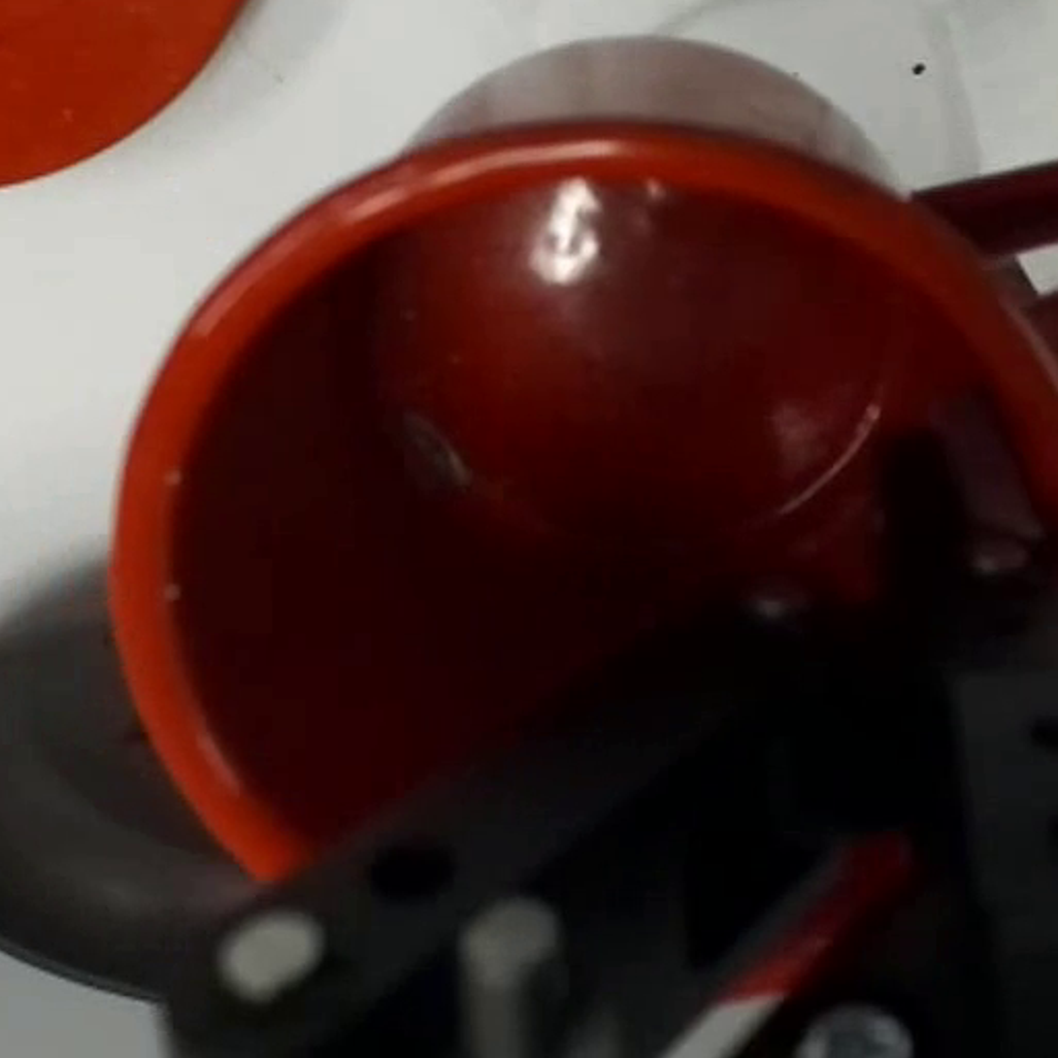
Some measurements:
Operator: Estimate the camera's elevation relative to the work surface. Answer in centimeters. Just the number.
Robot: 40.5
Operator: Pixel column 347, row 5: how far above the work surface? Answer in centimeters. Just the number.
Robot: 0.0
